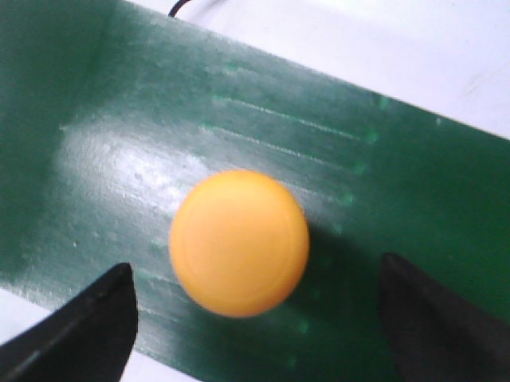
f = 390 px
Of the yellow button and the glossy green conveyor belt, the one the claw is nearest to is the yellow button.
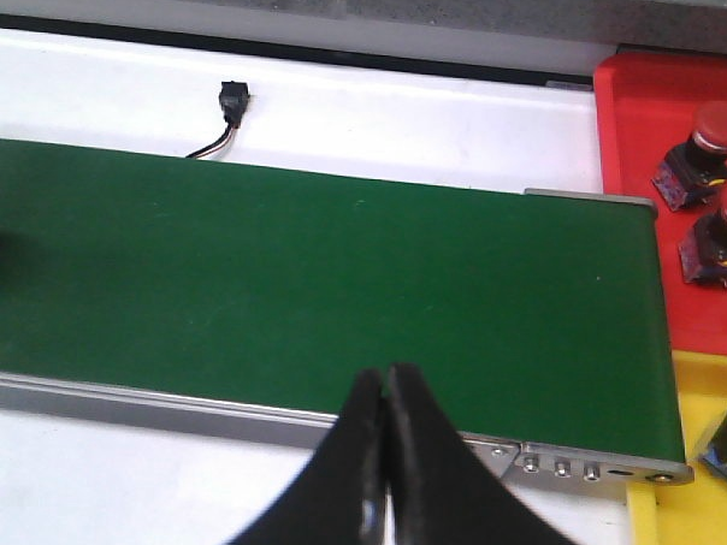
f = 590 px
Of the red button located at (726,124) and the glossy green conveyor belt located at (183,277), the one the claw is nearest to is the glossy green conveyor belt.
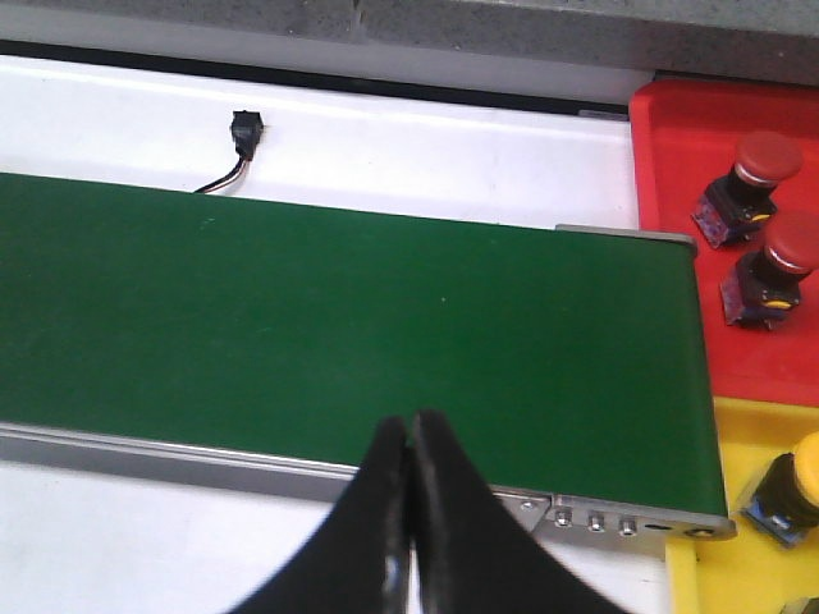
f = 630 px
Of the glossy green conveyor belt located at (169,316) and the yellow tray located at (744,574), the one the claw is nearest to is the glossy green conveyor belt.
